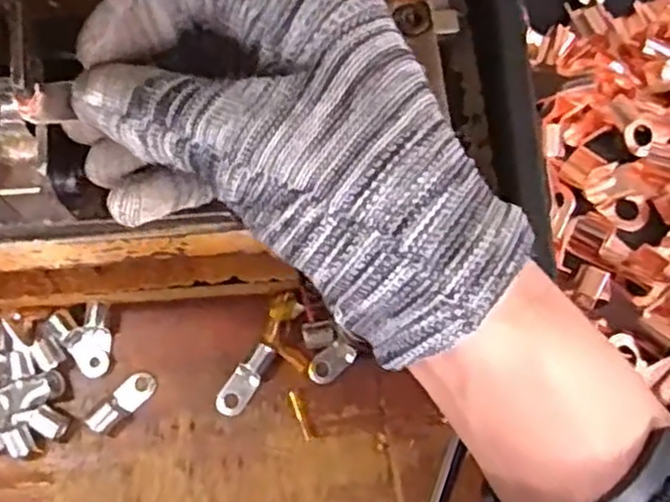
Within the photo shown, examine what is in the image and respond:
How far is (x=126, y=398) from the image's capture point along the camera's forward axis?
0.966 ft

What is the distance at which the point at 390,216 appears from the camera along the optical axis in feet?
0.521

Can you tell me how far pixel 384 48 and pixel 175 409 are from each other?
187 millimetres

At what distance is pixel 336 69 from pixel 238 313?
0.537 ft

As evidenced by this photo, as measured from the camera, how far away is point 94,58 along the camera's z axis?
0.184m

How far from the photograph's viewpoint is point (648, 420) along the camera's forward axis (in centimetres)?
17.9

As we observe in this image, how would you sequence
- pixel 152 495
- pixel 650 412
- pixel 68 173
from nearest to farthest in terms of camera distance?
pixel 650 412 → pixel 68 173 → pixel 152 495

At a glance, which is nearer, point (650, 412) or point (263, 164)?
point (263, 164)

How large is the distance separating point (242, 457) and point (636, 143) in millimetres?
218

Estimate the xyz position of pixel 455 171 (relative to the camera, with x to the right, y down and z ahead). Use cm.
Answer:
(2.7, -1.8, 16.7)

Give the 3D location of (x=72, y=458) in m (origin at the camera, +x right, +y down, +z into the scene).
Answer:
(-0.109, 0.087, 0.288)

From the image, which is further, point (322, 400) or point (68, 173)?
point (322, 400)

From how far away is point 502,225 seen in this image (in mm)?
168

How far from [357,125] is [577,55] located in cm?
21.1

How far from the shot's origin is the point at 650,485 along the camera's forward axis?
0.170 m

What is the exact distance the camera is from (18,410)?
0.286m

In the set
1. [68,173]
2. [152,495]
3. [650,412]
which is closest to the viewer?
[650,412]

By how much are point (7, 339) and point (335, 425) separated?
144 millimetres

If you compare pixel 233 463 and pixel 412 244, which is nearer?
pixel 412 244

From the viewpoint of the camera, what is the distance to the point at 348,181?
0.521 ft

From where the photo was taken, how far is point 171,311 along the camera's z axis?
0.310 meters

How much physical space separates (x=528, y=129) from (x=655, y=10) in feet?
0.432

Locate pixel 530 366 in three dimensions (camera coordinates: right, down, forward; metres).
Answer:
(0.044, 0.026, 0.170)
